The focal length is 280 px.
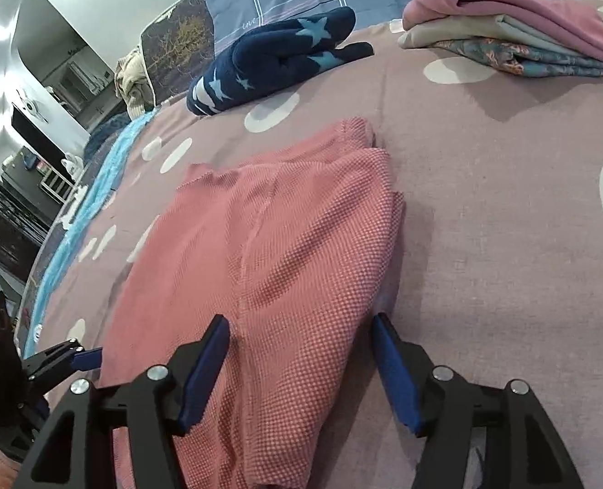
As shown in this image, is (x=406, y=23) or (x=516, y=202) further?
(x=406, y=23)

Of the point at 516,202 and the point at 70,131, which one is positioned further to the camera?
the point at 70,131

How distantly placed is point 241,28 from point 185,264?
3.379 feet

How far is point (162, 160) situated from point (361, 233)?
1.479ft

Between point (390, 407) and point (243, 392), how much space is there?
0.201 feet

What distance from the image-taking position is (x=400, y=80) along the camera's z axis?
20.7 centimetres

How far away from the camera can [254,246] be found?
15.4 centimetres

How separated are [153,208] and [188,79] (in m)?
1.001

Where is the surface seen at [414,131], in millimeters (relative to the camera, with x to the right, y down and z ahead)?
(74, -75, 164)

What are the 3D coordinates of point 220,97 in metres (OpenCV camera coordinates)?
(-0.123, -0.227, 0.379)

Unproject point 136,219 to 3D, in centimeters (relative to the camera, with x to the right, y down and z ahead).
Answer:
(-22.8, -3.5, 34.3)

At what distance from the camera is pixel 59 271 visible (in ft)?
1.735

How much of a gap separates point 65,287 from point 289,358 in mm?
636

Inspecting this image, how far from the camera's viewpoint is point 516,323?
0.081 metres

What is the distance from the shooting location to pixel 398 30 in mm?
478

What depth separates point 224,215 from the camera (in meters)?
0.193

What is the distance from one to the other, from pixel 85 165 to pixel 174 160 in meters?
1.124

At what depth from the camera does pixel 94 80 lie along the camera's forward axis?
263.6 cm

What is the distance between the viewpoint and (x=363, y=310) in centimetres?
10.3

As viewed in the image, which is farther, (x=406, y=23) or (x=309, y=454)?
(x=406, y=23)

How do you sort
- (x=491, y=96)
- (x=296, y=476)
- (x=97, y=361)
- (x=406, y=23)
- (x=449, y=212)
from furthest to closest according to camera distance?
(x=406, y=23)
(x=97, y=361)
(x=491, y=96)
(x=449, y=212)
(x=296, y=476)

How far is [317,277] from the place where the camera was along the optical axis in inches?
4.58

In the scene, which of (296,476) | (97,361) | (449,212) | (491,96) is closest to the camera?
(296,476)
